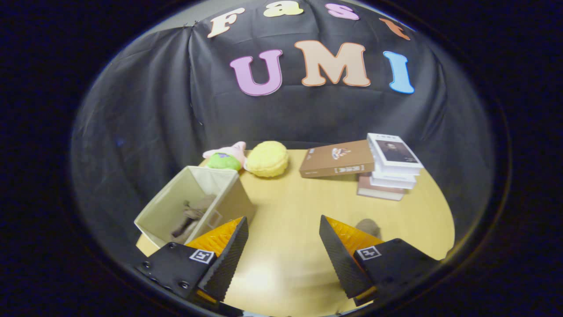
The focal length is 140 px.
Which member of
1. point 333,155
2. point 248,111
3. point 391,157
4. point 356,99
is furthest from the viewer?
point 248,111

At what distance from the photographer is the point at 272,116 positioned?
0.773m

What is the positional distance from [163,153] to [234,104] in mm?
573

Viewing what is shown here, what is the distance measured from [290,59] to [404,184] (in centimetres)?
78.8

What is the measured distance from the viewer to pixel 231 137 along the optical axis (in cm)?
90.1

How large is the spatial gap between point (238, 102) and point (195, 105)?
329mm

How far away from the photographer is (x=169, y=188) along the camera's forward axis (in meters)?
0.310

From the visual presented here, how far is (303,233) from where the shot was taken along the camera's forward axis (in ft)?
1.098

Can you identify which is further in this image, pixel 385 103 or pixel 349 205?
pixel 385 103

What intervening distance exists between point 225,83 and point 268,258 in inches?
38.45

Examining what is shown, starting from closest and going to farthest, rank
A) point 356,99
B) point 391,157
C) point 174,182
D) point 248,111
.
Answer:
point 174,182
point 391,157
point 356,99
point 248,111

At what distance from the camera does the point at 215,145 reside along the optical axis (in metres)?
0.925

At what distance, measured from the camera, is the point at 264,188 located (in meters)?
0.493

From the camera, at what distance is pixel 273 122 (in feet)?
2.595

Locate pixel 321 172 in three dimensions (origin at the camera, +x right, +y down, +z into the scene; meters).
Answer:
(0.123, 0.033, 0.469)

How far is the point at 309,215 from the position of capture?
14.86 inches

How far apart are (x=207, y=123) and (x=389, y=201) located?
1065mm

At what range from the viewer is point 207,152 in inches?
23.64

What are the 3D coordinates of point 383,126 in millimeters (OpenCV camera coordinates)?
(544, -241, 638)

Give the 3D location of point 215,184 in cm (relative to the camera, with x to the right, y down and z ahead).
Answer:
(-19.5, 6.6, 36.8)

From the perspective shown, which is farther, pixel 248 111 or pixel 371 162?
pixel 248 111

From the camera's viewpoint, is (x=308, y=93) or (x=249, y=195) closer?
(x=249, y=195)

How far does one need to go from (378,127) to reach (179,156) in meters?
1.248
